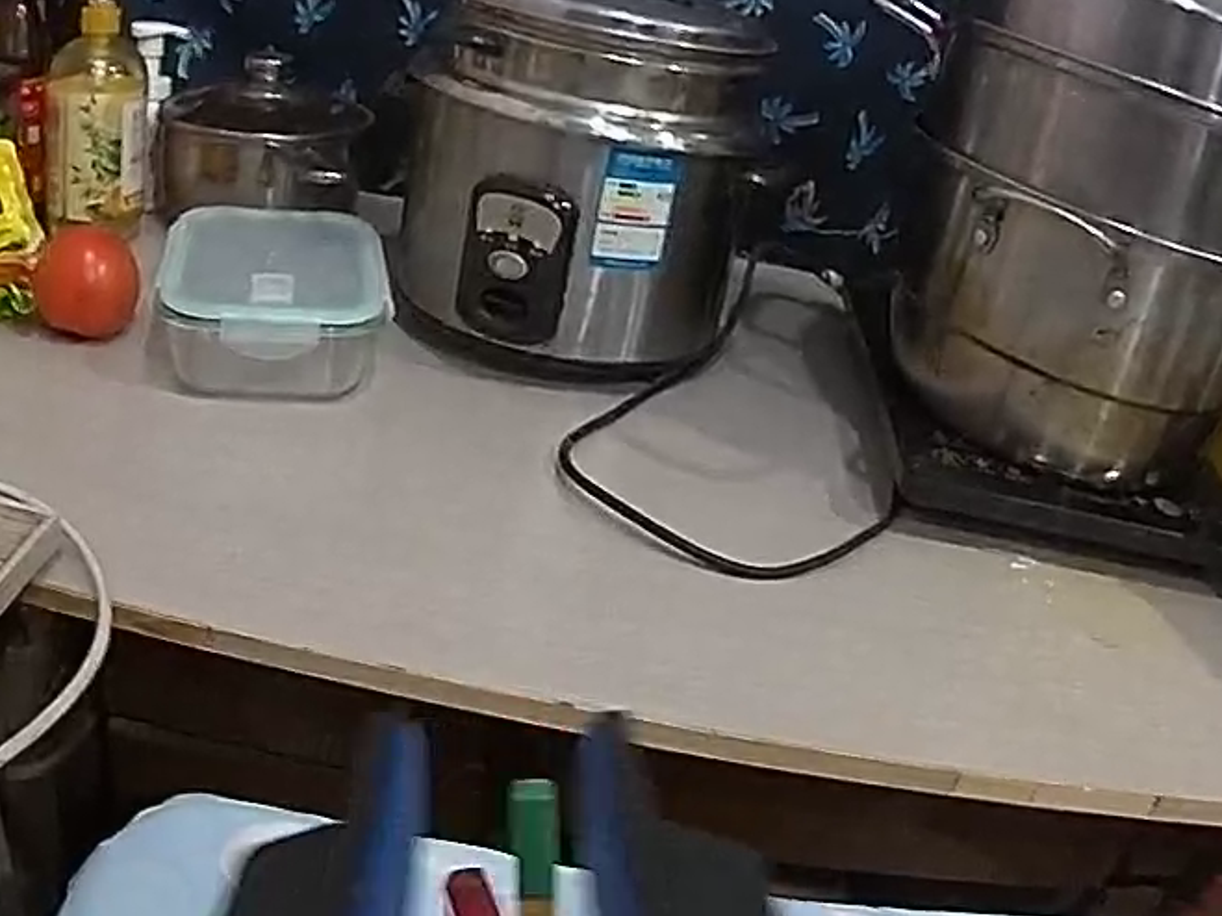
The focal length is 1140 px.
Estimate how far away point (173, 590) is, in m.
0.537
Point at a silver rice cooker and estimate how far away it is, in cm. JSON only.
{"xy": [583, 167], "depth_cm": 70.1}
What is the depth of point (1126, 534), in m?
0.654
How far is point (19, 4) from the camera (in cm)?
84.3
